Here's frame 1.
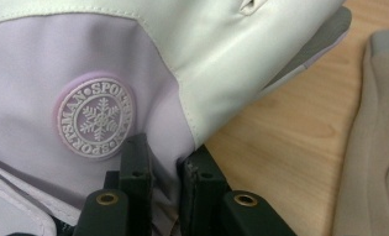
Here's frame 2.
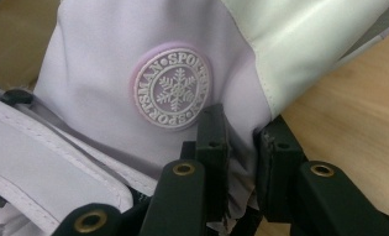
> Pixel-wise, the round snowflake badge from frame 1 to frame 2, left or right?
right
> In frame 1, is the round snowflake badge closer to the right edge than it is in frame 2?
no
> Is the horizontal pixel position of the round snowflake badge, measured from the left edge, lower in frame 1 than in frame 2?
yes
